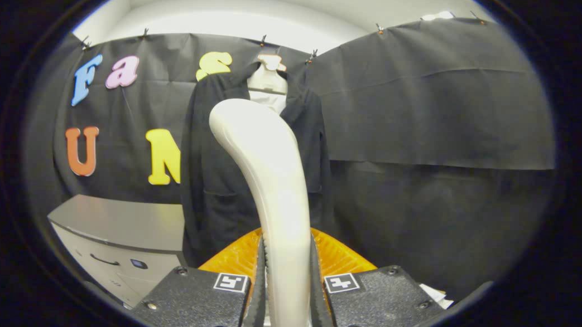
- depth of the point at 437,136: 41.3 centimeters.
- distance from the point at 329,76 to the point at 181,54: 83.2 centimeters.
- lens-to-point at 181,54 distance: 65.4 centimeters.
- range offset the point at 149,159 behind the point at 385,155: 9.5 centimeters.
